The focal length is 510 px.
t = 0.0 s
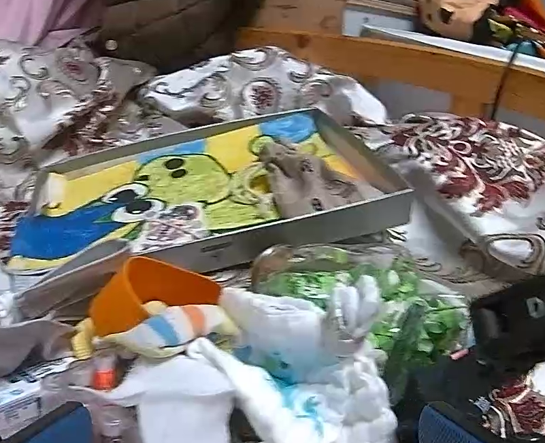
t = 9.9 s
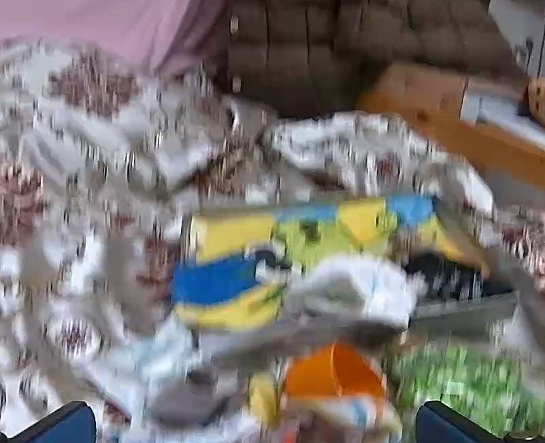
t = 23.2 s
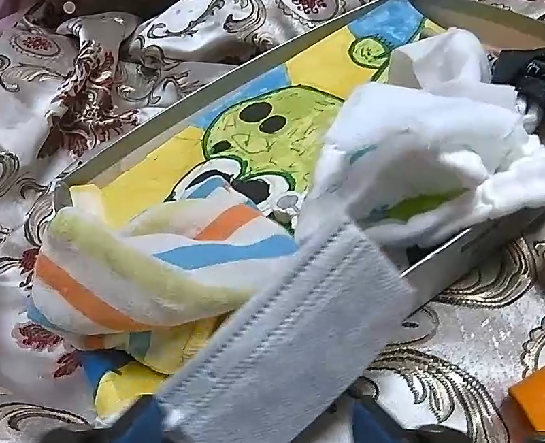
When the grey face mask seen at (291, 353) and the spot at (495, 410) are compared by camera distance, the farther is the spot at (495, 410).
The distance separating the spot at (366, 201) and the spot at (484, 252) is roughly 2.6 in.
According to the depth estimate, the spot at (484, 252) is 9.1 in from the camera.
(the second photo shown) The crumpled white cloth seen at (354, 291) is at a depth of 19.1 in.
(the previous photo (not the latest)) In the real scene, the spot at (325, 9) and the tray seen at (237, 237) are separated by 24.1 in, point to point.
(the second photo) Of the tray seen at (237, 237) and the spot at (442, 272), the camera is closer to the spot at (442, 272).
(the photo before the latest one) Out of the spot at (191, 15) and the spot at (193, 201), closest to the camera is the spot at (193, 201).
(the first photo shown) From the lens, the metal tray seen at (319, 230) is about 17.4 in away.
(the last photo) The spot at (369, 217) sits 8.8 in from the camera.
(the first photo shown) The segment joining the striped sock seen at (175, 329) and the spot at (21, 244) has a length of 9.9 in.
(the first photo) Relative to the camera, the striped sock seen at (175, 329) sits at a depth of 10.5 in.
